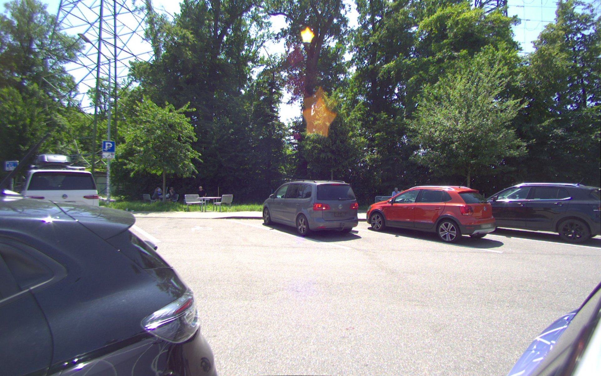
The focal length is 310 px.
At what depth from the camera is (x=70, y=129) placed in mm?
53659

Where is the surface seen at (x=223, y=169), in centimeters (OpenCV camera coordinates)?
(-633, -120, 2683)

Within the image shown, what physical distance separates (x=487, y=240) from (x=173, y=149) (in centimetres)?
1596

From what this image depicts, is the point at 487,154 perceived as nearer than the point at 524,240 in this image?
No

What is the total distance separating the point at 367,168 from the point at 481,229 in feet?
60.9

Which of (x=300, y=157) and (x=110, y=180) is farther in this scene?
(x=110, y=180)

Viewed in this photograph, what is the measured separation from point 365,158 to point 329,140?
797 centimetres

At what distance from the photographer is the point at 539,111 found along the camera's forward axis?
2125 cm

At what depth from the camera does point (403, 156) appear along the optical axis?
25.0m

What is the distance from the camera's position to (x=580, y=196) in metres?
8.42

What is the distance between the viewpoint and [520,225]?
30.9ft

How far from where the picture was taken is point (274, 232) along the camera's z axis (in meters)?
9.64

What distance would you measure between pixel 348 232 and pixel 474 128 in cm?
1095

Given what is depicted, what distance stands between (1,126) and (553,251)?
3616cm

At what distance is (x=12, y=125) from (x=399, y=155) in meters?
31.5

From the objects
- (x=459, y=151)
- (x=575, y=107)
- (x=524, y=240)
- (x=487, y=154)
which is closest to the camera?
(x=524, y=240)

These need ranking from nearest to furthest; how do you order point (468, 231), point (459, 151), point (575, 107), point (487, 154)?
point (468, 231) < point (487, 154) < point (459, 151) < point (575, 107)

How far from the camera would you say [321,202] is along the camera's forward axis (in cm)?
873

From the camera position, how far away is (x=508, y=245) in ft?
25.1

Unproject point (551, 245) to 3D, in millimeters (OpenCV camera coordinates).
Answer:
(6371, 1475, 7770)

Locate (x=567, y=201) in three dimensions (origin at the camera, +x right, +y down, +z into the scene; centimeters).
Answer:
(751, 44, 860)

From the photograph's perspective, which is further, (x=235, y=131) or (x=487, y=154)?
(x=235, y=131)

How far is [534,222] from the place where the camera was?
9.10 metres
